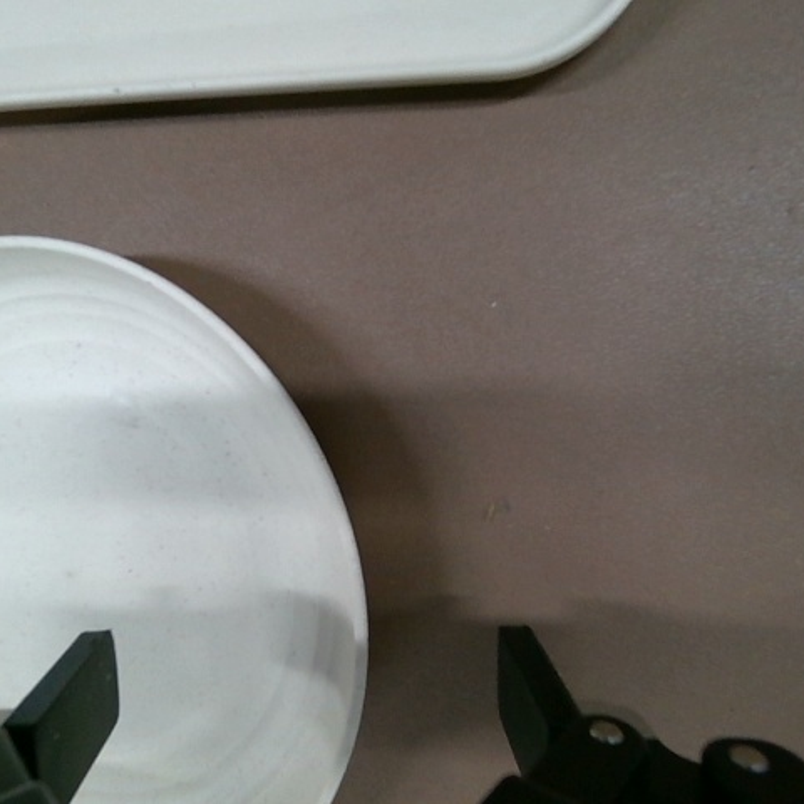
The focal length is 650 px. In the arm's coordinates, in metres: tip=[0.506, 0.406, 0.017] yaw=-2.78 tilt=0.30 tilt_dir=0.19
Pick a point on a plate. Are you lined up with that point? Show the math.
Plate: pixel (64, 536)
Spot straight below the gripper: (317, 629)
Error right in the image ≈ -0.086 m
Error up in the image ≈ 0.018 m
Image right, in the arm's axes = (cos(yaw), sin(yaw)) = (cos(-2.78), sin(-2.78)) = (-0.935, -0.354)
Image up, in the arm's axes = (-sin(yaw), cos(yaw)) = (0.354, -0.935)
Move = error right · image right + error up · image up = -0.086 · (-0.935, -0.354) + 0.018 · (0.354, -0.935) = (0.087, 0.014) m
New position = tip + move = (0.506, 0.406) + (0.087, 0.014) = (0.593, 0.420) m
Distance to move = √(0.087² + 0.014²) = 0.088 m
Lined up (within 0.02 m)? 0.088 ≥ 0.02, so no
